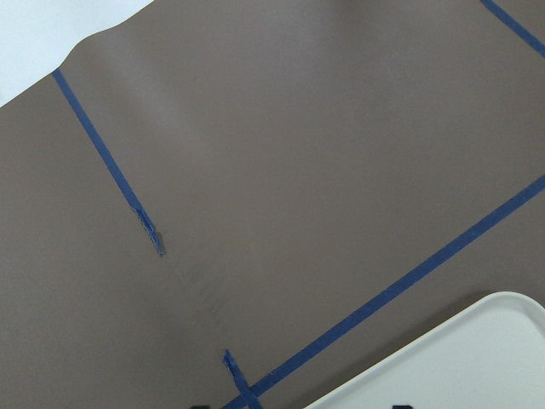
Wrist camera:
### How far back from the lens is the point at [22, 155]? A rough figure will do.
roughly 42 cm

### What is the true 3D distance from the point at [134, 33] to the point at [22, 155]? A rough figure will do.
roughly 18 cm

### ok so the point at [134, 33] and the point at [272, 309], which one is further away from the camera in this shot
the point at [134, 33]

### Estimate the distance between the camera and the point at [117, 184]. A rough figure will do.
roughly 40 cm

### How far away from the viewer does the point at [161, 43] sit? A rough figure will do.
roughly 43 cm

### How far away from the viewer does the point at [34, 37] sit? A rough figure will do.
roughly 47 cm

